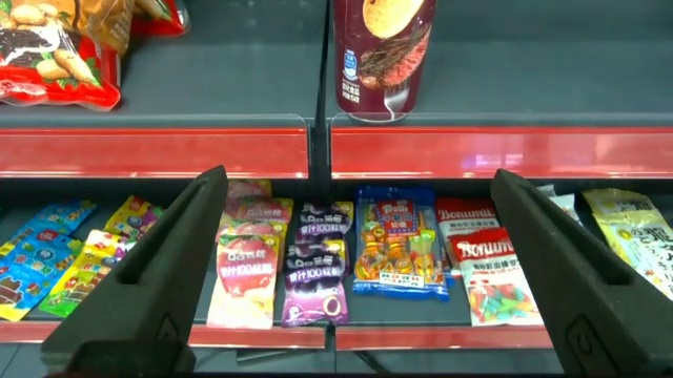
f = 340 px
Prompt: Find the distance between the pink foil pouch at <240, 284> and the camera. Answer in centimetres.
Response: 57.2cm

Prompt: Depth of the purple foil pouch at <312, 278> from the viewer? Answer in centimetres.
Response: 58.5cm

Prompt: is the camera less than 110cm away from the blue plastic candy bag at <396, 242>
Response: Yes

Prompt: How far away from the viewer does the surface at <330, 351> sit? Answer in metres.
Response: 0.570m

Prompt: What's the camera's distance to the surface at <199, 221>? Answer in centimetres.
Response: 9.9cm

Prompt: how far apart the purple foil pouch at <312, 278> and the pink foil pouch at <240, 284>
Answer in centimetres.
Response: 12.1cm

